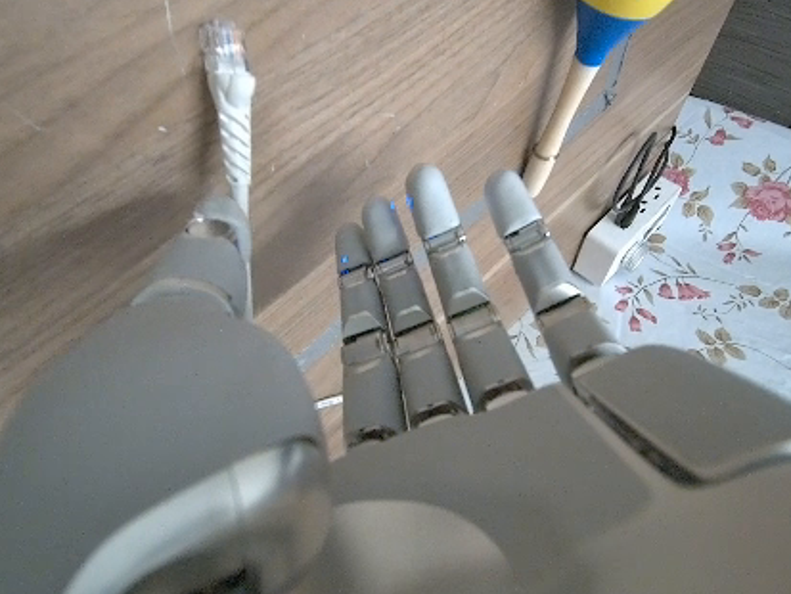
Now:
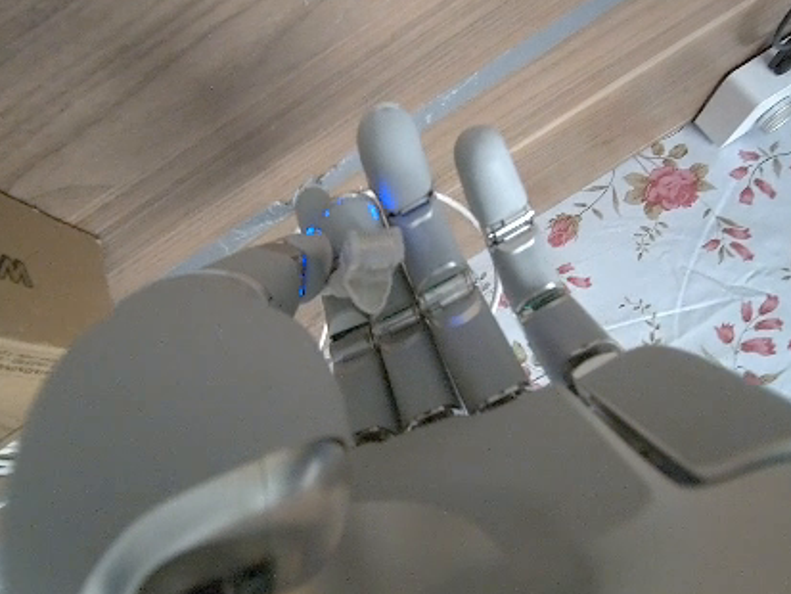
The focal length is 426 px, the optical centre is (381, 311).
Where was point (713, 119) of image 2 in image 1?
[587, 266]
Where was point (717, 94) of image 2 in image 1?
[584, 248]
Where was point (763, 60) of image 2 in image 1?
[609, 219]
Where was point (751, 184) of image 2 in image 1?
[635, 313]
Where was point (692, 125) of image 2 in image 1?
[573, 272]
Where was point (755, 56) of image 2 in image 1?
[602, 217]
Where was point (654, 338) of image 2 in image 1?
hidden
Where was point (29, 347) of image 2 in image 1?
out of view
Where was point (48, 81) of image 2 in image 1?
out of view
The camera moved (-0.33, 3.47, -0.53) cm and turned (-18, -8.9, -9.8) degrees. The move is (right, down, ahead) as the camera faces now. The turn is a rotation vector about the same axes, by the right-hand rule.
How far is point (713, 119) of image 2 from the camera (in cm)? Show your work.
In image 1: (587, 266)
Lens distortion: small, but non-square pixels can throw off triangulation
Estimated depth ~ 48.2 cm
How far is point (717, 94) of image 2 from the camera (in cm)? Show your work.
In image 1: (584, 248)
Lens distortion: small, but non-square pixels can throw off triangulation
Estimated depth ~ 46.4 cm
